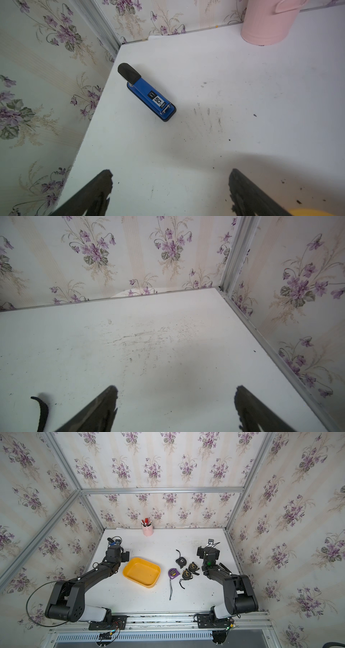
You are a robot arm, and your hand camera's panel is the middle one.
left/right shift for the black strap at pixel 42,410: 21.2 centimetres to the left
the black strap at pixel 42,410 vert. offset from the tool axis, wrist cam: 11.5 centimetres down
the black strap at pixel 42,410 forward distance from tips along the approach axis: 5.1 centimetres
